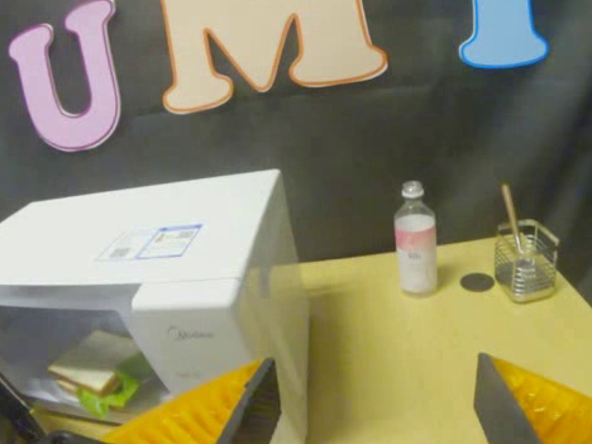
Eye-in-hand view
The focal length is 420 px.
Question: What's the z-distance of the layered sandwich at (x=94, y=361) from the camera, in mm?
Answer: Roughly 410 millimetres.

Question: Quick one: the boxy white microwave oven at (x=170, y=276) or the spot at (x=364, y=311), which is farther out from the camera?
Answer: The spot at (x=364, y=311) is the farther one.

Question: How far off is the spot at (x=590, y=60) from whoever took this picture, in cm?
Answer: It's 48.6 centimetres away.

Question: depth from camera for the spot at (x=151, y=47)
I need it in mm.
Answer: Roughly 568 millimetres.

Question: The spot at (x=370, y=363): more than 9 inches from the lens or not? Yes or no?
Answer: yes

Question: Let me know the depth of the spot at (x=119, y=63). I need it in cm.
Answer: The camera is 58.7 centimetres from the spot at (x=119, y=63).

